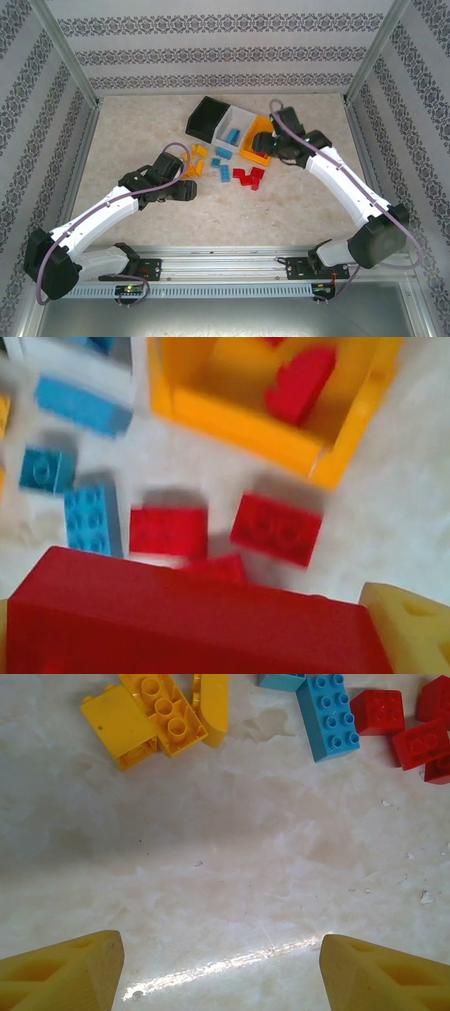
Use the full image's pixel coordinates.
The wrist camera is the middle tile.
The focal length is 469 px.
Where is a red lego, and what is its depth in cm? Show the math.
Pixel: (202, 609)
Opposite edges: (7, 635), (375, 635)
Apparent span = 375 − 7 = 368 px
Physical span ≈ 5.8 cm
Depth = focal length × physical span ÷ apparent span = 469 × 5.8 ÷ 368 = 7.4 cm
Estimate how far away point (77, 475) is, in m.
0.343
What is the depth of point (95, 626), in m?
0.070
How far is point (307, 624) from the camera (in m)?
0.074
